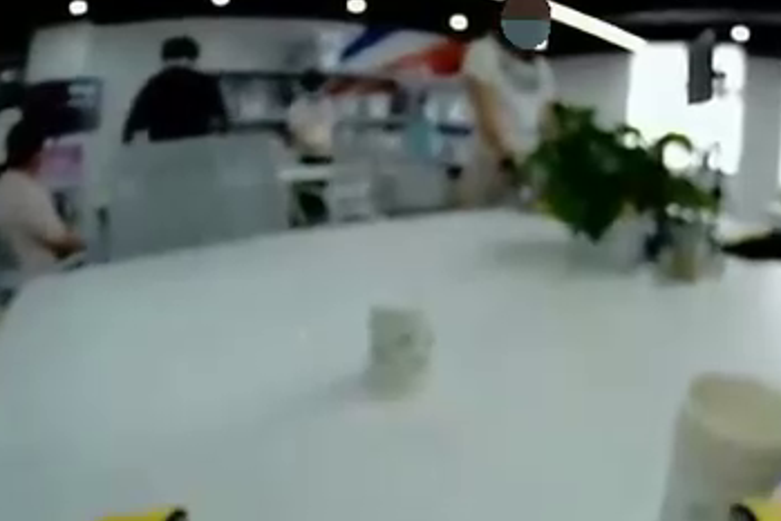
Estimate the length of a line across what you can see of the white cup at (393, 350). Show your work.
Actual span ≈ 5.4 cm
Endpoints: (371, 350), (431, 352)
Apparent span = sqrt((431 - 371)^2 + (352 - 350)^2) = 60 px
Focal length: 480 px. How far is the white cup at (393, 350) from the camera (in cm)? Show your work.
Distance from the camera = focal length * actual span / apparent span = 480 * 5.4 / 60 = 43.2 cm
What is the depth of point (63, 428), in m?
0.324
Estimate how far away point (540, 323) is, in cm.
60.8
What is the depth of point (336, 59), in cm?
500.0
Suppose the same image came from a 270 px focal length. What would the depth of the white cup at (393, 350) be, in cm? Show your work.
Distance from the camera = focal length * actual span / apparent span = 270 * 5.4 / 60 = 24.3 cm
